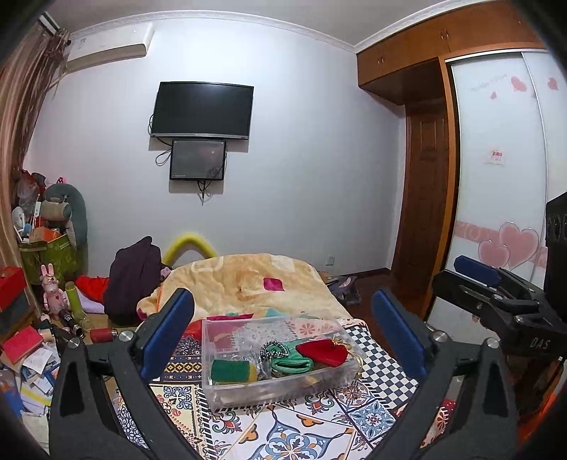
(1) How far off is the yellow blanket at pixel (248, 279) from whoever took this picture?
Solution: roughly 87.5 cm
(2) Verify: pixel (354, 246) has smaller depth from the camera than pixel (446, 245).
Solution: no
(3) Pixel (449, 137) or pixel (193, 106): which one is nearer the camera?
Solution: pixel (449, 137)
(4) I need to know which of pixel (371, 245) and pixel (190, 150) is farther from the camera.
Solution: pixel (371, 245)
